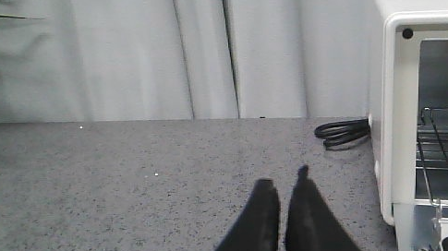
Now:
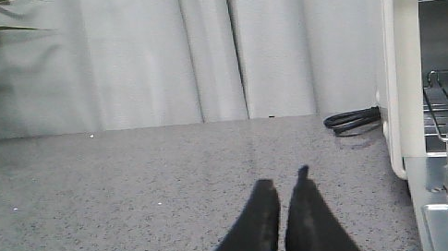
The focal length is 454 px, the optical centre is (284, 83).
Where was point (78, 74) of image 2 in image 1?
[68, 63]
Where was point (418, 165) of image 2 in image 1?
[407, 215]
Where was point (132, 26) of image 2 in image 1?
[123, 19]
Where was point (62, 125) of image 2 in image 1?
[50, 113]
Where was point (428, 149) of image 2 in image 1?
[417, 195]
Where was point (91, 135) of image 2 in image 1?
[81, 126]
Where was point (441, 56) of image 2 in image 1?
[435, 84]
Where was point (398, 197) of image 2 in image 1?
[384, 235]
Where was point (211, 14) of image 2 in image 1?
[205, 12]
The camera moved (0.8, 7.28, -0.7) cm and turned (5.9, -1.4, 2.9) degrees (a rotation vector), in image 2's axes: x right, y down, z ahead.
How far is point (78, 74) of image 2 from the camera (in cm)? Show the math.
Same point in image 1: (68, 63)
Lens distortion: small
Without the rotation = (68, 63) rotated by (-5.9, 1.4, -2.9) degrees = (81, 120)
Shift in y = 120 - 74 = 46 px
Pixels from centre = 120 - 83 = 37 px
Depth = (focal length × move down - pixels from centre × move ahead) / shift = (454 × 7.28 - 37 × (-0.7)) / 46 = (3305.12 - (-25.9)) / 46 = 3331.02 / 46 = 72.4 cm
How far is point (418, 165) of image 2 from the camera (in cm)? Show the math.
Same point in image 1: (407, 215)
Lens distortion: small
Without the rotation = (407, 215) rotated by (-5.9, 1.4, -2.9) degrees = (432, 262)
Shift in y = 262 - 165 = 97 px
Pixels from centre = 262 - 83 = 179 px
Depth = (focal length × move down - pixels from centre × move ahead) / shift = (454 × 7.28 - 179 × (-0.7)) / 97 = (3305.12 - (-125.3)) / 97 = 3430.42 / 97 = 35.4 cm
